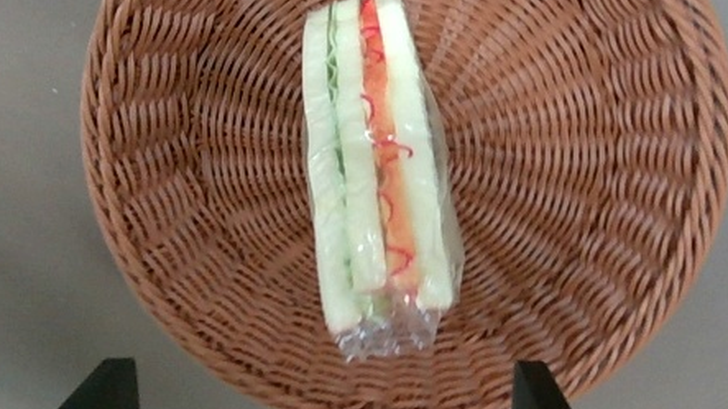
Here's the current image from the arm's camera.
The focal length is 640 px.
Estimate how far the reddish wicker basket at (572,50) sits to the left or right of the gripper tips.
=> 10.7 centimetres to the right
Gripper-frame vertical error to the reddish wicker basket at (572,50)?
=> 8.3 centimetres up
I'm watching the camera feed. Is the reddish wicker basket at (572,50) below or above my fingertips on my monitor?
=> above
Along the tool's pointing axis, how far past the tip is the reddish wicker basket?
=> 15.9 centimetres
